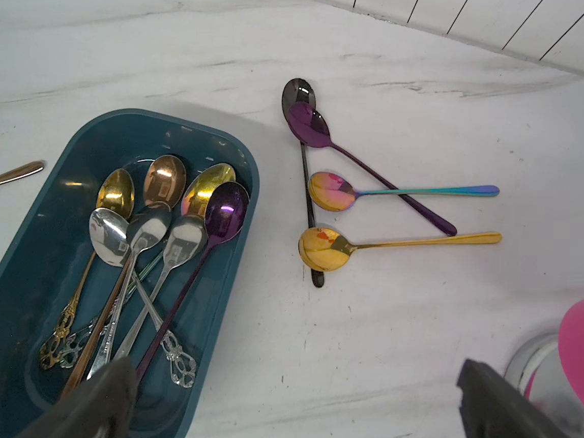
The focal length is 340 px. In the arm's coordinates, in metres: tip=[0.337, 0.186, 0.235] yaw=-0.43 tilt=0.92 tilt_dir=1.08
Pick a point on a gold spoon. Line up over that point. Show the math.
Gold spoon: at (324, 246)
Spot straight below the gripper: (277, 371)
Offset right in the image ≈ 0.040 m
Offset up in the image ≈ 0.095 m
Image right, in the arm's axes = (cos(yaw), sin(yaw)) = (cos(-0.43), sin(-0.43)) = (0.909, -0.417)
Image up, in the arm's axes = (-sin(yaw), cos(yaw)) = (0.417, 0.909)
Move = offset right × image right + offset up × image up = 0.040 × (0.909, -0.417) + 0.095 × (0.417, 0.909) = (0.076, 0.070) m
Target = tip + move = (0.337, 0.186) + (0.076, 0.070) = (0.413, 0.256) m
Length of the move = √(0.076² + 0.070²) = 0.103 m
Already lined up (within 0.02 m)? 0.103 ≥ 0.02, so no
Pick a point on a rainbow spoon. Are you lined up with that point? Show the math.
Rainbow spoon: at (334, 195)
Spot straight below the gripper: (277, 371)
Offset right in the image ≈ 0.051 m
Offset up in the image ≈ 0.145 m
Image right, in the arm's axes = (cos(yaw), sin(yaw)) = (cos(-0.43), sin(-0.43)) = (0.909, -0.417)
Image up, in the arm's axes = (-sin(yaw), cos(yaw)) = (0.417, 0.909)
Move = offset right × image right + offset up × image up = 0.051 × (0.909, -0.417) + 0.145 × (0.417, 0.909) = (0.107, 0.111) m
Target = tip + move = (0.337, 0.186) + (0.107, 0.111) = (0.444, 0.297) m
Length of the move = √(0.107² + 0.111²) = 0.154 m
Lined up (within 0.02 m)? 0.154 ≥ 0.02, so no
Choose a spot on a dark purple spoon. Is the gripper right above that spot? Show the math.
Dark purple spoon: at (307, 123)
Spot straight below the gripper: (277, 371)
Offset right in the image ≈ 0.025 m
Offset up in the image ≈ 0.219 m
Image right, in the arm's axes = (cos(yaw), sin(yaw)) = (cos(-0.43), sin(-0.43)) = (0.909, -0.417)
Image up, in the arm's axes = (-sin(yaw), cos(yaw)) = (0.417, 0.909)
Move = offset right × image right + offset up × image up = 0.025 × (0.909, -0.417) + 0.219 × (0.417, 0.909) = (0.114, 0.189) m
Target = tip + move = (0.337, 0.186) + (0.114, 0.189) = (0.451, 0.375) m
Length of the move = √(0.114² + 0.189²) = 0.221 m
Lined up (within 0.02 m)? 0.221 ≥ 0.02, so no
